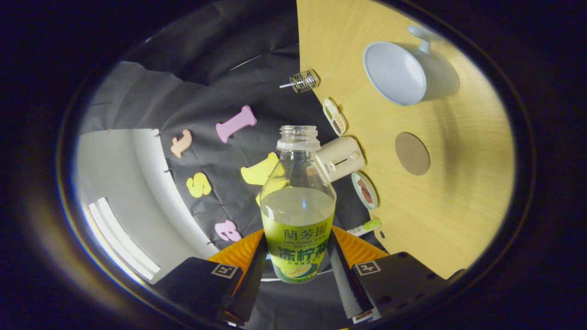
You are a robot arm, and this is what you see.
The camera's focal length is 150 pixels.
the point at (297, 140) ↔ the point at (177, 141) distance (meters)	1.241
the round brown coaster located at (412, 153) distance to camera (meters)	0.263
the point at (335, 63) vs the point at (193, 134) nearer	point at (335, 63)
deeper object, the cream-coloured small appliance located at (341, 158) vs the point at (177, 141)	point at (177, 141)
farther from viewpoint the point at (323, 244) vs the point at (194, 97)	point at (194, 97)
measured distance the round brown coaster located at (412, 153) to the cream-coloured small appliance located at (341, 158) (meters)	0.256
which nearer the point at (297, 140) or the point at (241, 122)	point at (297, 140)
the point at (241, 122) / the point at (194, 97) distance (meters)	0.530
